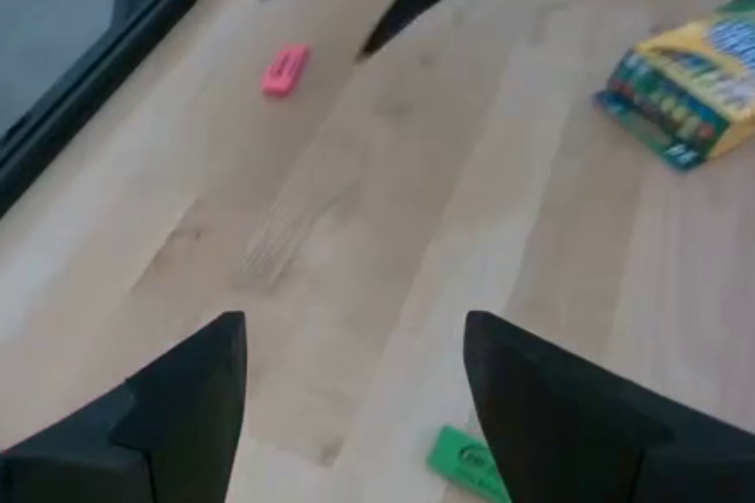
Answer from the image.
Is the robot's tool lined up with the pink eraser at (x=282, y=74), allowing 1.8 cm of error?
(a) Yes
(b) No
Answer:
(b)
Determine the left-right offset of the crayon box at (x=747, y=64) from the fingertips.
(a) right by 23.5 cm
(b) left by 23.5 cm
Answer:
(a)
How far away is the green eraser at (x=462, y=459) from the hand's fingertips?
(a) 53.4 cm
(b) 35.2 cm
(c) 15.2 cm
(d) 23.2 cm
Answer:
(c)
Estimate how much forward motion is left before the fingertips draw level with the crayon box.
(a) 5.0 cm
(b) 22.7 cm
(c) 13.7 cm
(d) 8.3 cm
Answer:
(b)
Report the distance the pink eraser at (x=282, y=74) lies ahead of the fingertips along the gripper's heading.
(a) 10.0 cm
(b) 30.0 cm
(c) 20.8 cm
(d) 14.4 cm
Answer:
(b)
